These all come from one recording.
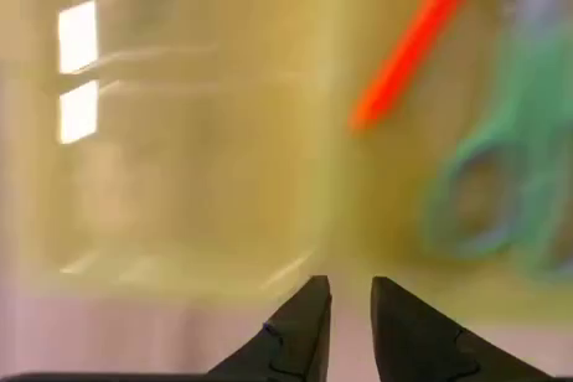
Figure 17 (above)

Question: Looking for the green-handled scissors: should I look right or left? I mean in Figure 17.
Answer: Right.

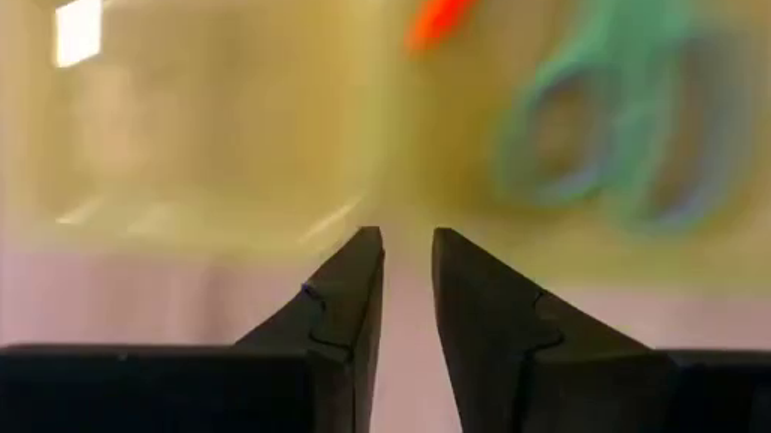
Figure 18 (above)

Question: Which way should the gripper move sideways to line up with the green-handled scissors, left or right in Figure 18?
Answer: Right.

